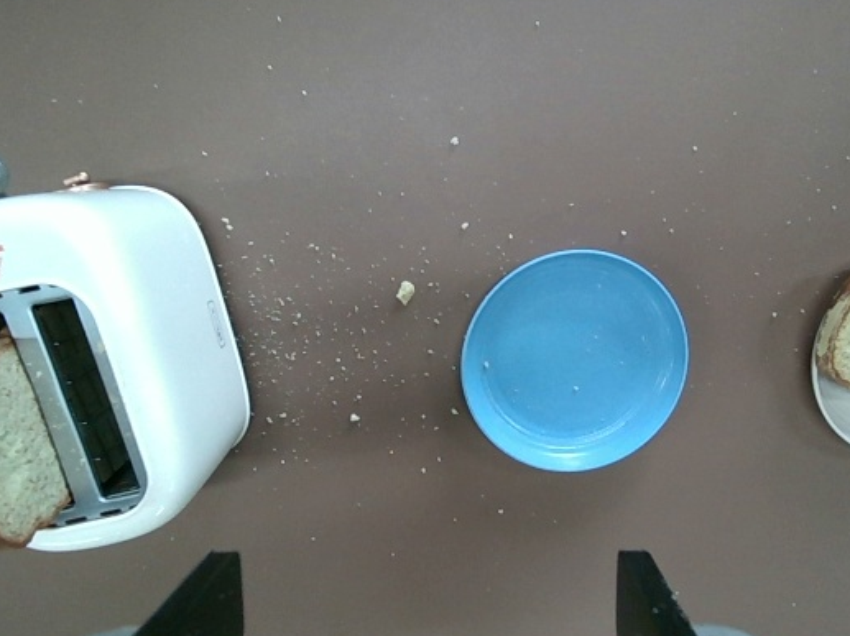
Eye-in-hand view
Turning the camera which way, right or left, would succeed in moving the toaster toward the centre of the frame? left
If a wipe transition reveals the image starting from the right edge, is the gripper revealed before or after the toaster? before
